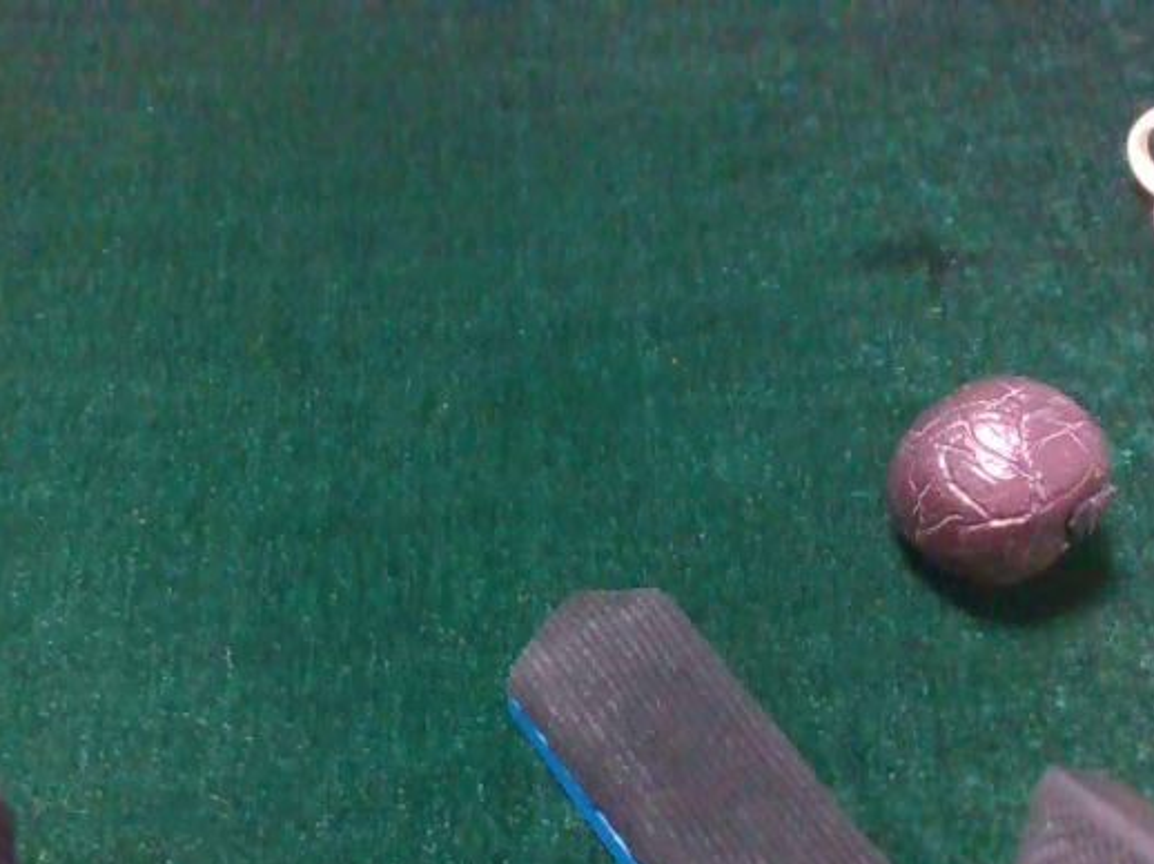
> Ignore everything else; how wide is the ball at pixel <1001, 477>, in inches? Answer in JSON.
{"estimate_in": 2.3}
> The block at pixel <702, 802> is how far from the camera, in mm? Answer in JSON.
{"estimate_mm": 342}
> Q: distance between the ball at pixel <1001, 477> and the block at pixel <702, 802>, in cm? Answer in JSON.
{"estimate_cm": 12.7}
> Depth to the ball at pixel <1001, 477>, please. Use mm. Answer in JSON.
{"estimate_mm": 377}
